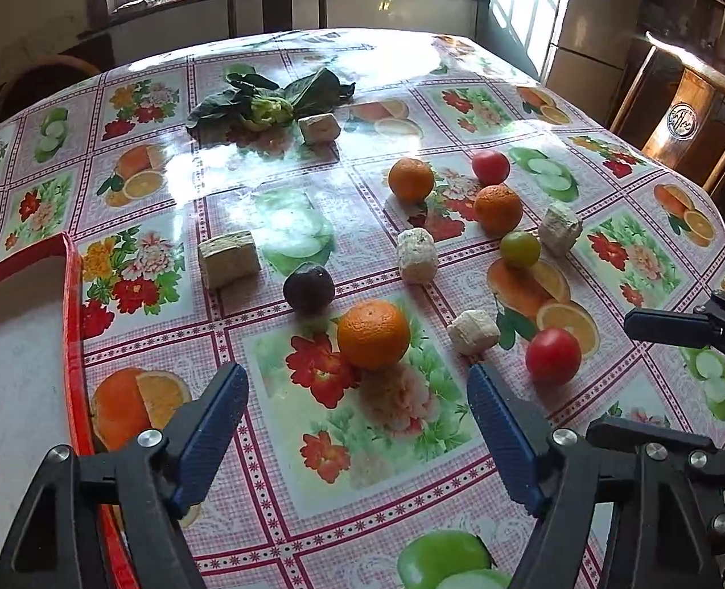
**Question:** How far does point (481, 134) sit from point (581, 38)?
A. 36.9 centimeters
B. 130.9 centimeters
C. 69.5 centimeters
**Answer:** B.

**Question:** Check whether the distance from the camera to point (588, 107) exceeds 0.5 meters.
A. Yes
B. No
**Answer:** A.

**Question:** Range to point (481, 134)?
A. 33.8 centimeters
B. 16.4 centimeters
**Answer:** A.

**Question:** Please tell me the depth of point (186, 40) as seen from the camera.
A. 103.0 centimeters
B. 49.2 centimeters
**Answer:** A.

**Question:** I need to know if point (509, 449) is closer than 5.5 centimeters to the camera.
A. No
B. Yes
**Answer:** A.

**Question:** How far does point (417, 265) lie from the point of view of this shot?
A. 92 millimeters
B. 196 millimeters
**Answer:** B.

